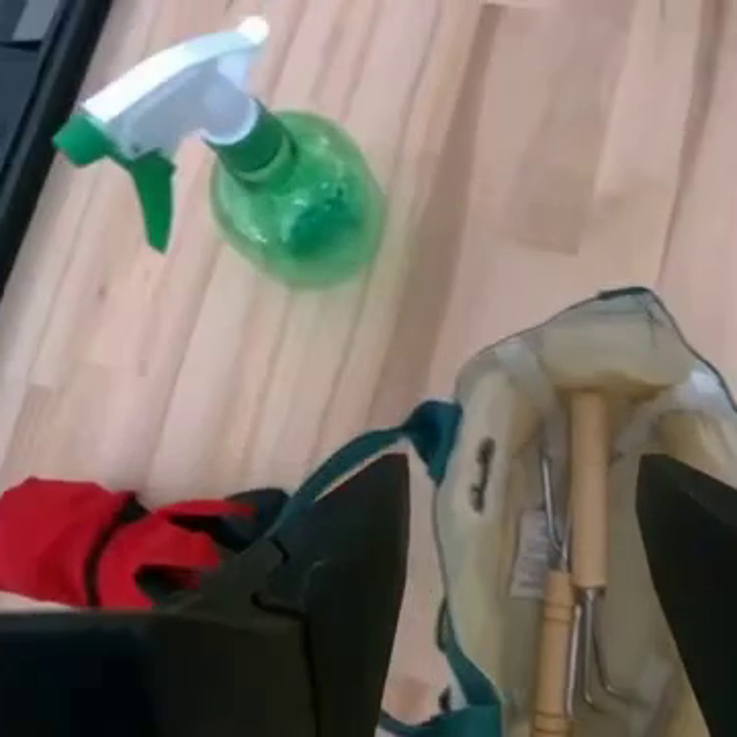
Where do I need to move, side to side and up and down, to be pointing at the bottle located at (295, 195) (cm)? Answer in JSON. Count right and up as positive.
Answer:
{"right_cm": -9.5, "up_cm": 2.7}
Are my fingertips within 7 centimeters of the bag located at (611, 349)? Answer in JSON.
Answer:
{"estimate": false}
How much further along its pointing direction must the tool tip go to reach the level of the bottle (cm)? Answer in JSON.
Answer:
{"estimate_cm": 23.7}
